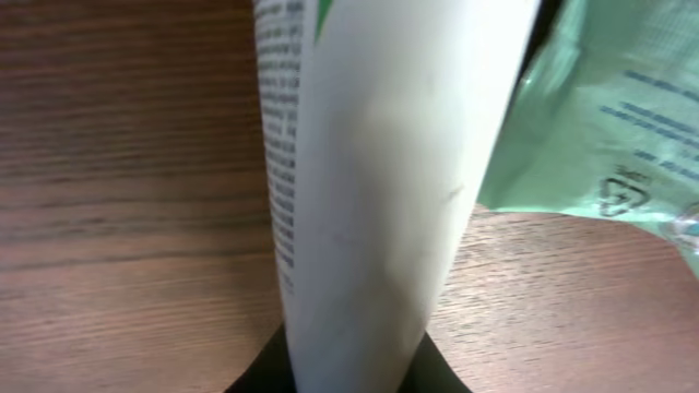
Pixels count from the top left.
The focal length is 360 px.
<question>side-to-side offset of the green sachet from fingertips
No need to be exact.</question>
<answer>right 2 inches</answer>
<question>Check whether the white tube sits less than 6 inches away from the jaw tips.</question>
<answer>yes</answer>
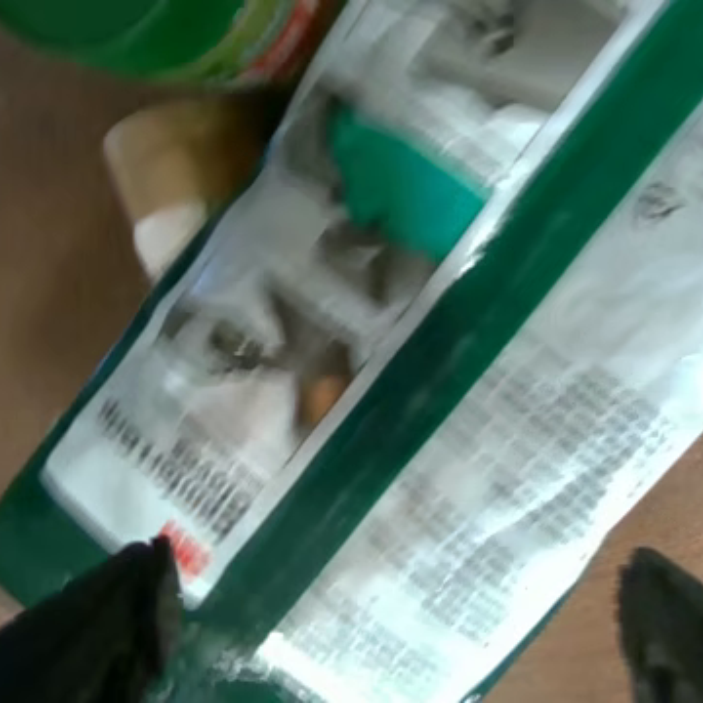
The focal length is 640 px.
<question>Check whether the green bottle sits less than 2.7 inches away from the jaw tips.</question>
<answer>no</answer>
